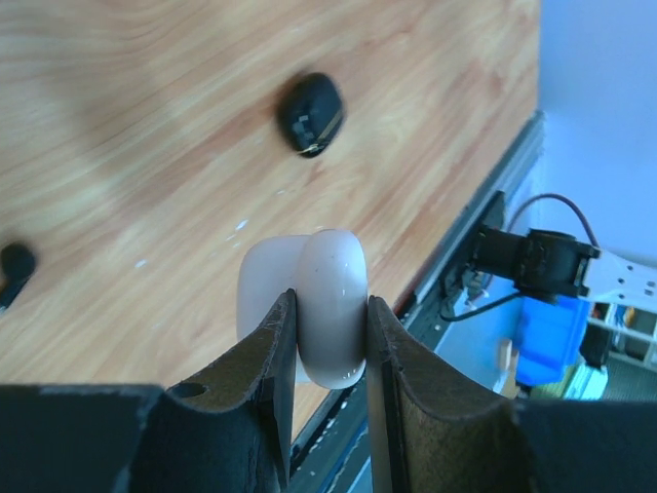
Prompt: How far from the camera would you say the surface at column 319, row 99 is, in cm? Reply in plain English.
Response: Close to 28.5 centimetres.

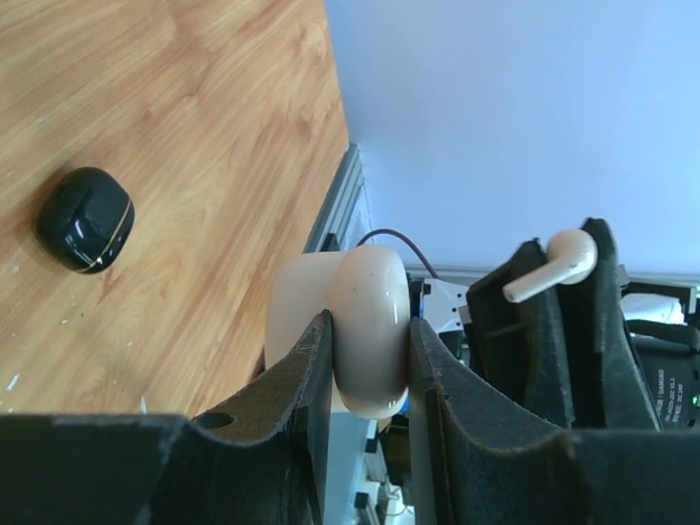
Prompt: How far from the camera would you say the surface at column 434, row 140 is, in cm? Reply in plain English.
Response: Close to 79.3 centimetres.

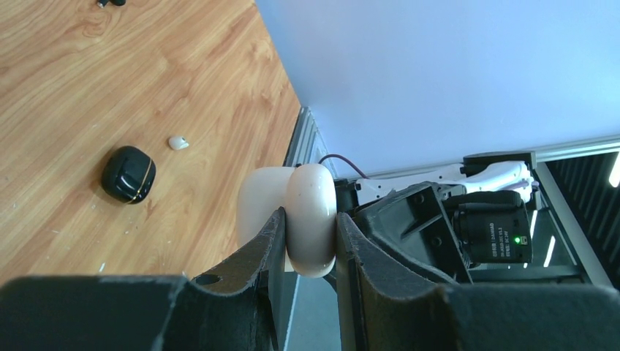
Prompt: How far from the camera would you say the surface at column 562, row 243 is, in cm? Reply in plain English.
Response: Close to 339.8 centimetres.

